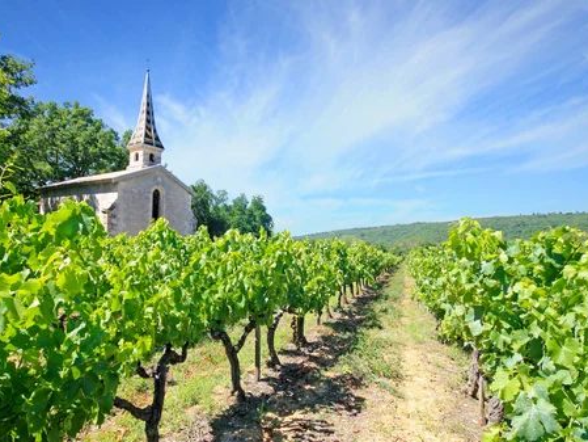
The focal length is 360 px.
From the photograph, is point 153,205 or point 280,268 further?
point 153,205

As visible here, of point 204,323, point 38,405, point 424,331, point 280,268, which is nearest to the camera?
point 38,405

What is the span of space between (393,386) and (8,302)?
680cm

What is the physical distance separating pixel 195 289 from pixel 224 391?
2706 millimetres

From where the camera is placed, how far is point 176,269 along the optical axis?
489cm

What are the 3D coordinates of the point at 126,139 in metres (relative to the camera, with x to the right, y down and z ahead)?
(-16.98, -8.19, 34.62)

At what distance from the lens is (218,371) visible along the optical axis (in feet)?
23.1

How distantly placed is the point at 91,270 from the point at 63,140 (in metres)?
32.2

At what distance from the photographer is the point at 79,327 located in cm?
224

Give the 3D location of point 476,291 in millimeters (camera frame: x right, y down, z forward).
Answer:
(1588, 624, 3300)

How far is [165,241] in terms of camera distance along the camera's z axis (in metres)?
5.90

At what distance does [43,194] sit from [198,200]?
22.4 meters

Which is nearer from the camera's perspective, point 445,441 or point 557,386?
point 557,386

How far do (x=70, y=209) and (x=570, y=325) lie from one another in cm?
318

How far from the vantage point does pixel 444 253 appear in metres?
10.9

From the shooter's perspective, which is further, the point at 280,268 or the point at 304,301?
the point at 304,301

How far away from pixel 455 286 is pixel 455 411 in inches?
131

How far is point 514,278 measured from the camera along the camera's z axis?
10.8ft

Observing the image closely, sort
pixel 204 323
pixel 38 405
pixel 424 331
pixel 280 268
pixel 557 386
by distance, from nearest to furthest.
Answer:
pixel 38 405 < pixel 557 386 < pixel 204 323 < pixel 280 268 < pixel 424 331

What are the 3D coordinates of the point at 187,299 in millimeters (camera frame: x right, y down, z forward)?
(-1277, 939, 4164)

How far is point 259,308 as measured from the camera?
18.6 ft

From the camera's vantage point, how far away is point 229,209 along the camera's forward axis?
171 feet

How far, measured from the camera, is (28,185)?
2239 cm
